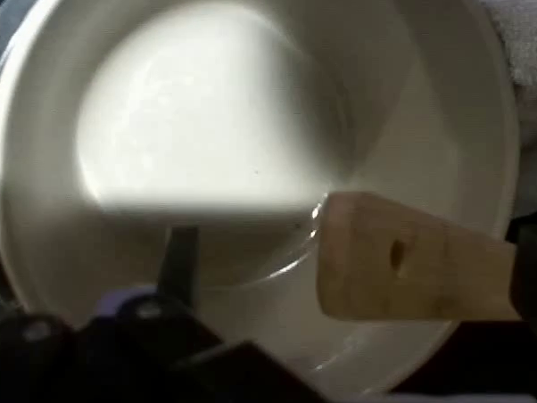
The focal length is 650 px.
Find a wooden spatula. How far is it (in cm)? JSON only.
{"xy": [409, 266], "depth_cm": 14.7}
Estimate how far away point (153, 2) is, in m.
0.22
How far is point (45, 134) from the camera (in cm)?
19.8
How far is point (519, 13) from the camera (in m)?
0.19
